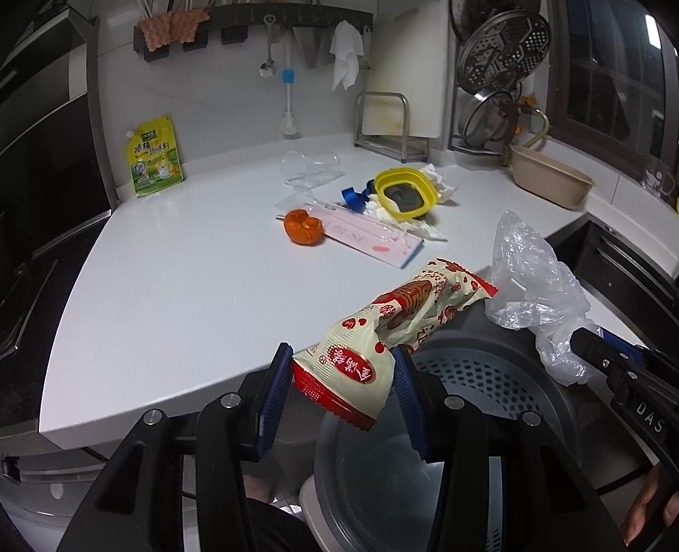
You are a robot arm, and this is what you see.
Give me the depth of the white worktop at (175, 269). Report lengths in centimeters. Leave out the unit.
=> 25.9
camera distance: pixel (193, 199) less than pixel (299, 58)? (Y/N)
=> Y
Is the distance from the camera to pixel (374, 162) greater than the distance to pixel (138, 222)? (Y/N)
=> Y
Does pixel (333, 71) sit beyond the 100 centimeters mark from the camera? (Y/N)
=> N
Depth of pixel (229, 79) from the viewer (centimeters)? Leave out the unit.
=> 47.4
